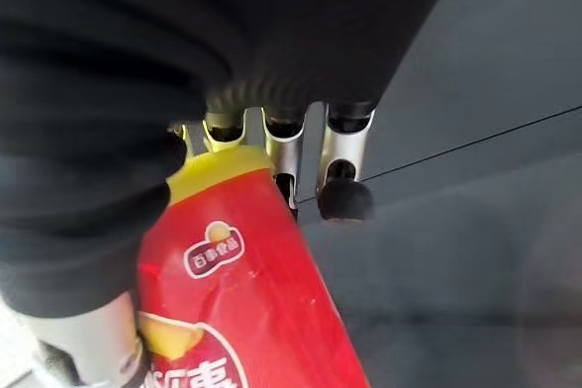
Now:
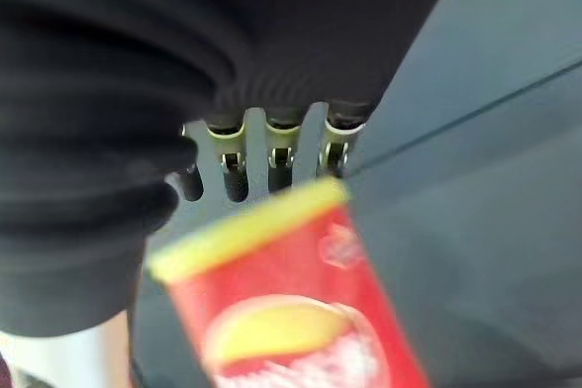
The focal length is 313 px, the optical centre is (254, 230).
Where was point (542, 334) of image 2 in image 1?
[563, 294]
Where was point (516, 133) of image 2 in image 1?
[569, 141]
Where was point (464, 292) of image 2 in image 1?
[505, 259]
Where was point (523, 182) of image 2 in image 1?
[568, 181]
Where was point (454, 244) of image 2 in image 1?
[503, 223]
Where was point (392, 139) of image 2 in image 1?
[460, 134]
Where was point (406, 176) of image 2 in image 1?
[468, 166]
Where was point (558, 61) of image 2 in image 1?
out of view
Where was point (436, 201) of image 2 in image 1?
[492, 189]
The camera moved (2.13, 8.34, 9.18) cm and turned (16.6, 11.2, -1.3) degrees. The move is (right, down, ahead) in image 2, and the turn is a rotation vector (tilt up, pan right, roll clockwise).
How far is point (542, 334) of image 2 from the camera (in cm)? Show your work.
Same point in image 1: (563, 294)
Lens distortion: small
Corrected for the turn = (563, 294) rotated by (-16.6, -11.2, 1.3) degrees = (481, 385)
Disparity in x = 481 - 542 = -61 px
Pixels from centre = 481 - 254 = 227 px
Depth = (focal length · move right - pixels from centre · move ahead) / disparity = (313 · 2.13 - 227 · 9.18) / (-61) = (666.69 - 2083.86) / (-61) = -1417.17 / (-61) = 23.2 cm
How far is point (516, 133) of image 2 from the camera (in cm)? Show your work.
Same point in image 1: (569, 141)
Lens distortion: small
Corrected for the turn = (569, 141) rotated by (-16.6, -11.2, 1.3) degrees = (458, 245)
Disparity in y = 245 - 133 = 112 px
Pixels from centre = 245 - 230 = 15 px
Depth = (focal length · move down - pixels from centre · move ahead) / disparity = (313 · 8.34 - 15 · 9.18) / 112 = (2610.42 - 137.7) / 112 = 2472.72 / 112 = 22.1 cm
